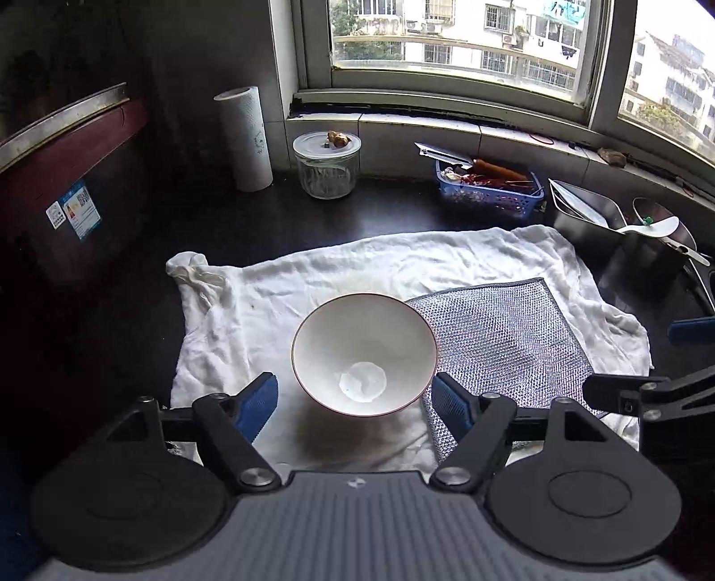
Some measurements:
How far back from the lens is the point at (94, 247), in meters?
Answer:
roughly 0.334 m
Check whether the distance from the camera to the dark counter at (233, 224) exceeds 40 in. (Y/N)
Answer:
N
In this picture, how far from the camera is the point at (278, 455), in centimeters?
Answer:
roughly 26.0 cm
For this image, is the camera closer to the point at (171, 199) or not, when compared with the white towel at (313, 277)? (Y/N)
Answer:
N
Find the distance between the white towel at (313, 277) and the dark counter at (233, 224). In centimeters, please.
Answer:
roughly 18.4 cm
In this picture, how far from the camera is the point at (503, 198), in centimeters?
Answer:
roughly 43.3 cm
